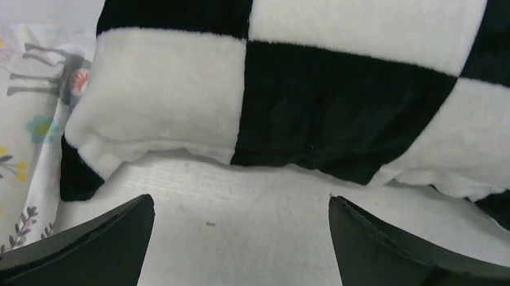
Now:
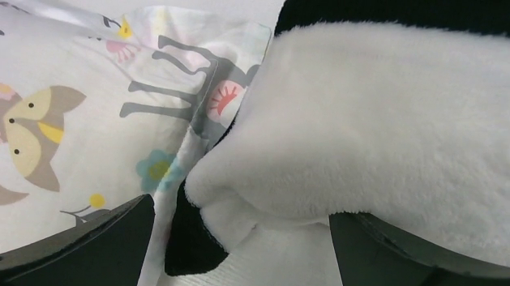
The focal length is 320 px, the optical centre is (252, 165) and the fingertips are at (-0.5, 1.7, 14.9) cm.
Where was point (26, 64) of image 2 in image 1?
out of view
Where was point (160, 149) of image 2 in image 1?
[41, 115]
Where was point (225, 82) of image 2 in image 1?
[79, 69]
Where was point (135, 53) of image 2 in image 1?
[9, 55]
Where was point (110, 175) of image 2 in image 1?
[7, 132]
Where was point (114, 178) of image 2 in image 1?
[10, 134]
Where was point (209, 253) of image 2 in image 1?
[89, 178]
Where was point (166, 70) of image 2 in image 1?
[34, 65]
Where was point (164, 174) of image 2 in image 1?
[47, 131]
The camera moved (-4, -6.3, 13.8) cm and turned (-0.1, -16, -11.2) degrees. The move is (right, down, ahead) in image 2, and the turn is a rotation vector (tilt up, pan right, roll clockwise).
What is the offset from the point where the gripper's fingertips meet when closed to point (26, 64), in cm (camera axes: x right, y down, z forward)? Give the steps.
Same point in image 1: out of view, so can't triangulate
Depth ≈ 15.8 cm
Right of the camera ≈ -11.4 cm
Down from the camera ≈ -5.1 cm
Offset = (right, down, depth) - fingertips = (-11.4, -5.1, 15.8) - (-0.5, 1.7, 14.9) = (-10.9, -6.8, 0.9) cm
If I closed now, would that point be between the fingertips? no
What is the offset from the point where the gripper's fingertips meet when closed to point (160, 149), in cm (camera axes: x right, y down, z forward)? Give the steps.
Same point in image 1: (41, 115)
Lens distortion: small
Corrected for the turn = (41, 115) rotated by (0.1, 16, 11.2) degrees = (163, 93)
Parallax in y = 93 - 149 = -56 px
Pixels from centre = 93 - 165 = -72 px
Depth = (focal length · move down - pixels from centre · move ahead) / parallax = (320 · (-6.3) - (-72) · 13.8) / (-56) = (-2016 - (-993.6)) / (-56) = -1022.4 / (-56) = 18.3 cm
Right of the camera = (x - centre x) · depth / focal length = (160 - 252) · 18.3 / 320 = -5.3 cm
Down from the camera = (y - centre y) · depth / focal length = (149 - 165) · 18.3 / 320 = -0.9 cm
Offset = (right, down, depth) - fingertips = (-5.3, -0.9, 18.3) - (-0.5, 1.7, 14.9) = (-4.8, -2.6, 3.4) cm
If I closed now, would that point be between the fingertips? no
